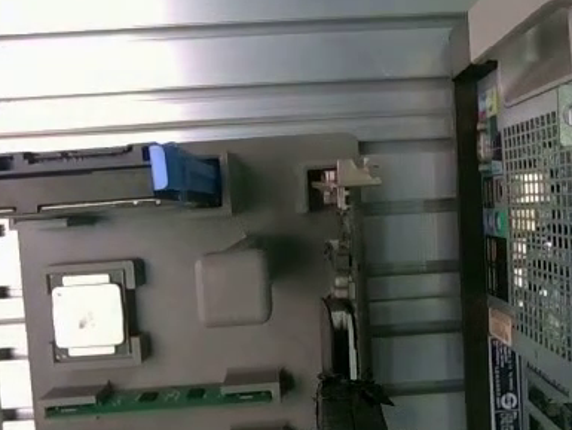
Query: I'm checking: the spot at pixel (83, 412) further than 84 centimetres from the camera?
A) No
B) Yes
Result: A) No
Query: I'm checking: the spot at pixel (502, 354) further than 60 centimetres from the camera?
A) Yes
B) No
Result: B) No
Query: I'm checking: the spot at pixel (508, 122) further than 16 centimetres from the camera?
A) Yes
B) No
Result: A) Yes
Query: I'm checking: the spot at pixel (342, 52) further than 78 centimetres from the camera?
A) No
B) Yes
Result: A) No
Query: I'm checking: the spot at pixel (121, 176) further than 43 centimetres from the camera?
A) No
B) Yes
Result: A) No
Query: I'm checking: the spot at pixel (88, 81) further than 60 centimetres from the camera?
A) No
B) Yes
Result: A) No
